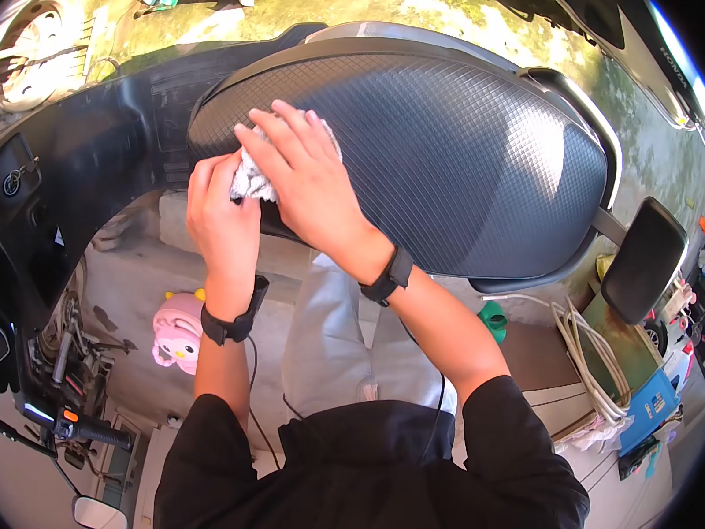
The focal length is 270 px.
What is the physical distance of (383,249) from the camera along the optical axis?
0.262 metres

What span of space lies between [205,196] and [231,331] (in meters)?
0.140

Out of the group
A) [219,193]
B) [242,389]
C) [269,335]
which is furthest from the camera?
[269,335]

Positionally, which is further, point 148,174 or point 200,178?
point 148,174

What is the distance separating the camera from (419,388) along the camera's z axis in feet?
1.531

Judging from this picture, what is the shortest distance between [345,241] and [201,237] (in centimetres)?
13.6

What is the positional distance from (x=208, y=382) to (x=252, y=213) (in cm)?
20.3

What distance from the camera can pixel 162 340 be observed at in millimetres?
869

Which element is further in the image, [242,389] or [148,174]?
[148,174]

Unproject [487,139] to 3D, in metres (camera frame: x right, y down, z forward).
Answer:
(0.158, -0.143, 0.260)

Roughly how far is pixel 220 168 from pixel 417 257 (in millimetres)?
276

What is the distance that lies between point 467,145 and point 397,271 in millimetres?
170

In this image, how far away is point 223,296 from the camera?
0.249 metres

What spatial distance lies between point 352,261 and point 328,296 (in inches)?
16.15

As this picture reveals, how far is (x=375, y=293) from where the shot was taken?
10.48 inches

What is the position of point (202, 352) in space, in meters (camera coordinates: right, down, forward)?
(-0.173, 0.104, 0.269)

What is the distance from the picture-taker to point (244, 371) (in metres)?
0.289

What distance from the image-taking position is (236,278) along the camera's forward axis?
9.69 inches

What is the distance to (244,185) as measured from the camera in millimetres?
225

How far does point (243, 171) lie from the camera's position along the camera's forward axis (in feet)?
0.733

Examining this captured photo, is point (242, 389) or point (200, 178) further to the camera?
point (242, 389)

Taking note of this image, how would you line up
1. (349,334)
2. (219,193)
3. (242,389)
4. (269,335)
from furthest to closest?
(269,335)
(349,334)
(242,389)
(219,193)

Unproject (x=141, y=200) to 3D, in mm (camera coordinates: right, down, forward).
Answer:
(-937, -294, 917)
